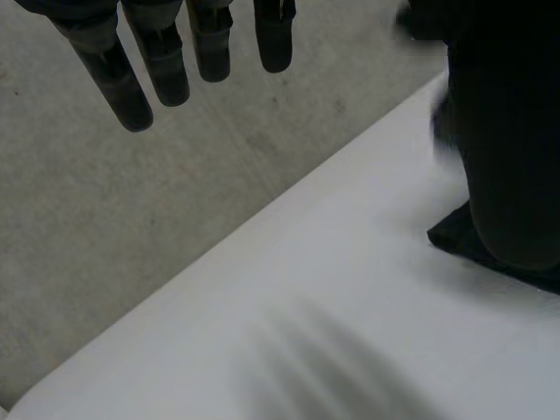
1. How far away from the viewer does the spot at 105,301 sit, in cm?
About 62 cm
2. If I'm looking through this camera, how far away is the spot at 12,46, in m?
About 0.54 m
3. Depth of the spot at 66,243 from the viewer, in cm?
About 59 cm
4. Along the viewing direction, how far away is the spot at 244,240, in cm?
About 63 cm
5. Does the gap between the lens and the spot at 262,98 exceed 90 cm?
Nope
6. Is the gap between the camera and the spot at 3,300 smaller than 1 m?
Yep
